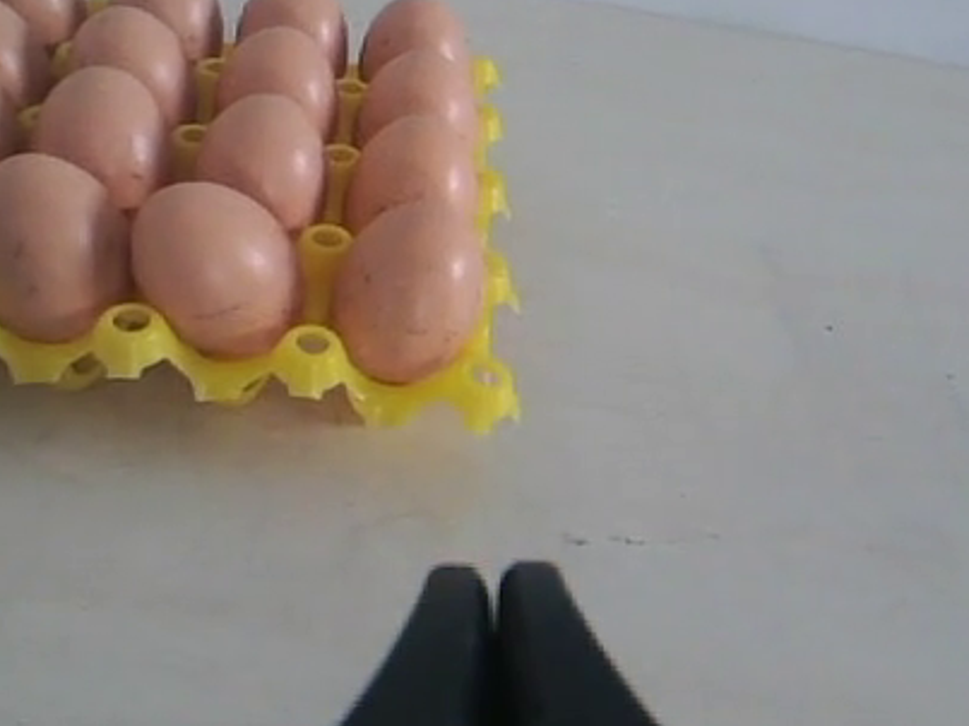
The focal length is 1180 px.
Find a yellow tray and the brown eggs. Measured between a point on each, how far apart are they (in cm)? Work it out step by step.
Yellow tray: at (126, 342), depth ≈ 32.1 cm
Brown eggs: at (263, 159), depth ≈ 36.4 cm
Difference across the image ≈ 6.2 cm
Depth difference = 36.4 - 32.1 = 4.3 cm
Total distance = √(difference across the image² + depth difference²) = √(6.2² + 4.3²) = 7.5 cm
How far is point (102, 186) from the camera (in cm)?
36.0
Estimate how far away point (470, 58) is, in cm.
45.8
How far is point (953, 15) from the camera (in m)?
0.651
